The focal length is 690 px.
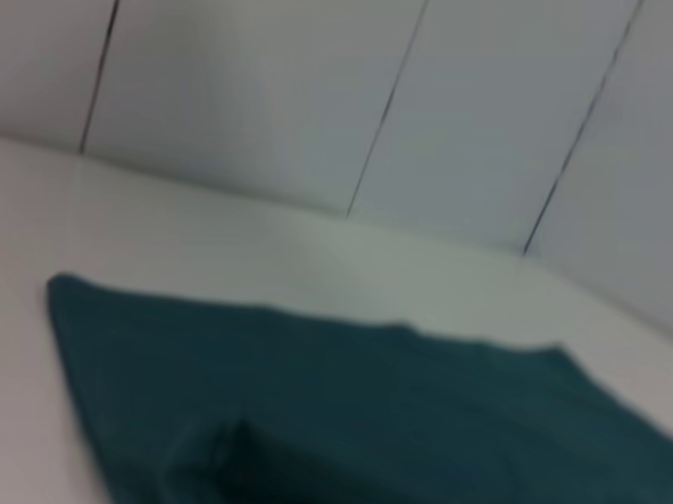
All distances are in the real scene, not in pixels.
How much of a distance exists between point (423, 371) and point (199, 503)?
294mm

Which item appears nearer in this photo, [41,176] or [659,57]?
[41,176]

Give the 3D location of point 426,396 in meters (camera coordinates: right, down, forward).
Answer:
(0.071, 0.114, 0.547)

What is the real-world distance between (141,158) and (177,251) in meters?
0.276

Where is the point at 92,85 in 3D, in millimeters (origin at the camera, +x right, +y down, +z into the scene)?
(-297, -203, 844)

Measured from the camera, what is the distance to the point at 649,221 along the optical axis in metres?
1.086

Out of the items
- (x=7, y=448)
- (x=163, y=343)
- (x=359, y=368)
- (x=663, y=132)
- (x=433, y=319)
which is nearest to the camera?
(x=7, y=448)

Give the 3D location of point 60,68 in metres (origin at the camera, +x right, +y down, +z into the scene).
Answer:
(-0.327, -0.218, 0.823)

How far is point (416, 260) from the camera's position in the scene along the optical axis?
95.0cm

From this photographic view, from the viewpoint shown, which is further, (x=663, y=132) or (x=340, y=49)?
(x=663, y=132)

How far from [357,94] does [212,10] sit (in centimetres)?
23.6

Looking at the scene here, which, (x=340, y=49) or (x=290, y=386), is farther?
(x=340, y=49)

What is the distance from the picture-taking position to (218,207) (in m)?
0.866

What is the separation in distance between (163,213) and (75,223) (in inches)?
5.04

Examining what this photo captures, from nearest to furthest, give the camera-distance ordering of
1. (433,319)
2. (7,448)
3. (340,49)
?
(7,448)
(433,319)
(340,49)

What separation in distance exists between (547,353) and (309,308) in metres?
0.271

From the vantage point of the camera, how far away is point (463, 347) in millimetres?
675

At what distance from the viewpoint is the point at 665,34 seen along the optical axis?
1115 mm

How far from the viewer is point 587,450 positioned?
1.808ft

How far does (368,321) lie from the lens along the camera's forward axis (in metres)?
0.666

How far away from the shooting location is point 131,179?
0.848 metres

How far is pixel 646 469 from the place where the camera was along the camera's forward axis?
554 millimetres

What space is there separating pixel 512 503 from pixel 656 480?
6.68 inches
